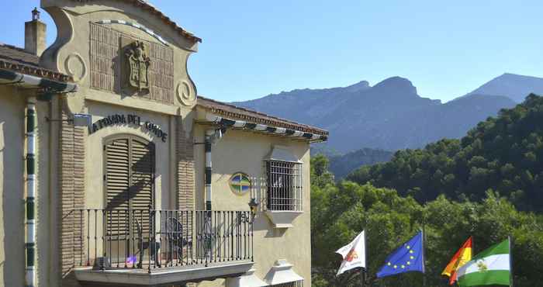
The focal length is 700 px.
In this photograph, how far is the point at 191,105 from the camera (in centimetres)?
1424

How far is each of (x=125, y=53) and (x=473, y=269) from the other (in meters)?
9.39

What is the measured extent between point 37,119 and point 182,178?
3594 millimetres

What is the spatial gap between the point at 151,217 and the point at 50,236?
5.40 feet

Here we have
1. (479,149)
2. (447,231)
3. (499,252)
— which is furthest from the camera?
(479,149)

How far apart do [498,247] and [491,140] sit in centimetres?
4869

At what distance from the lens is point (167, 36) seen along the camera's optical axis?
1377 centimetres

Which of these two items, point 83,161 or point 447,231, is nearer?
point 83,161

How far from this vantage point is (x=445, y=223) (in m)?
27.0

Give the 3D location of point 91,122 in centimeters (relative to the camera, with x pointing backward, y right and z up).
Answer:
(-1178, -302, 36)

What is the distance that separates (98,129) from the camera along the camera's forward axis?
12.1 metres

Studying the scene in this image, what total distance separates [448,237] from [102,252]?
16.2 m

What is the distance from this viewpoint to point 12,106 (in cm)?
1064

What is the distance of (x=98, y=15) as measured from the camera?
1222 centimetres

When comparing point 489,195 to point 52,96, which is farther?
point 489,195

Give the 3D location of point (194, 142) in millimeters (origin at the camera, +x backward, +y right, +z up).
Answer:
(-14289, -1572, 24)

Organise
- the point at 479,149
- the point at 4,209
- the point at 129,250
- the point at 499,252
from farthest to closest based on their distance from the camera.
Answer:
the point at 479,149
the point at 499,252
the point at 129,250
the point at 4,209

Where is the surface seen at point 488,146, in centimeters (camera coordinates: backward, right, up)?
(-6181, 1911, -31)

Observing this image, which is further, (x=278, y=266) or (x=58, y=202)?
(x=278, y=266)

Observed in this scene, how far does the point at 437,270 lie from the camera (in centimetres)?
2627

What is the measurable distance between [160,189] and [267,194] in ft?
12.1

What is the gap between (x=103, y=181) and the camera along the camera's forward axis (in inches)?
479

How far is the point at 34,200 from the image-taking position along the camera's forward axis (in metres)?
10.8
